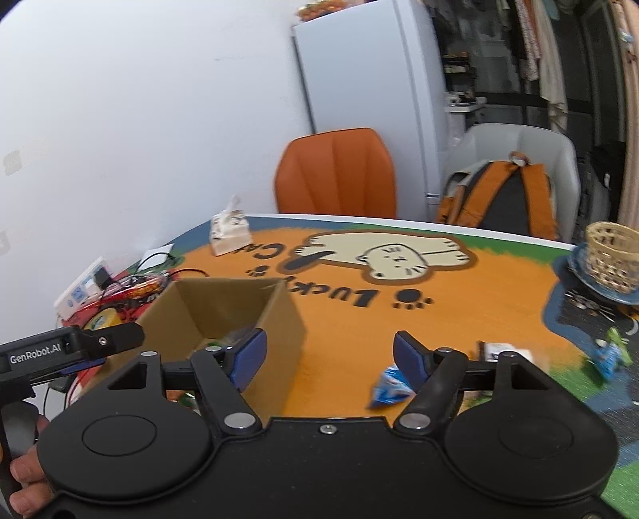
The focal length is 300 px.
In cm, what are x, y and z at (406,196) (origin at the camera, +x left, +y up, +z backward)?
(-32.4, 27.5, -118.5)

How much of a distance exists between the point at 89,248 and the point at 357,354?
0.750 meters

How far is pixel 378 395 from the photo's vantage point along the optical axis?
0.803 feet

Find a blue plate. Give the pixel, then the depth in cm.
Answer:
(583, 273), 30.0 cm

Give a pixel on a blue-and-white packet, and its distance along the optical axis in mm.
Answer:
(389, 387), 242 mm

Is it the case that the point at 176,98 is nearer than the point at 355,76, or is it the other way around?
the point at 176,98

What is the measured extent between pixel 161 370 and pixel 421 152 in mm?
1164

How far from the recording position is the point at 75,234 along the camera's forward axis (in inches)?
22.60

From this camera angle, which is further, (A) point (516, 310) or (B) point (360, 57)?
(B) point (360, 57)

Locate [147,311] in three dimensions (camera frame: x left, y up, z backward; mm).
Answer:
(203, -54, -288)

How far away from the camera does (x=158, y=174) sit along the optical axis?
2.496 feet

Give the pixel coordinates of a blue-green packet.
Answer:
[609,353]

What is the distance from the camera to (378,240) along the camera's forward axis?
0.550 meters

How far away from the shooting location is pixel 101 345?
141mm

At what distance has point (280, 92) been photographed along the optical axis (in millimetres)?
1074

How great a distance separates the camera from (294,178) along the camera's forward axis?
1.140 m

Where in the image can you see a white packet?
[498,351]

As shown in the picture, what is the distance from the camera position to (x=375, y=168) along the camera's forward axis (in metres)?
1.066

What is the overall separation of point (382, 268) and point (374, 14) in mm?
1020

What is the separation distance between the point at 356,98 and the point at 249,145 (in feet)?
1.527

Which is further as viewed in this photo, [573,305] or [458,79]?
[458,79]
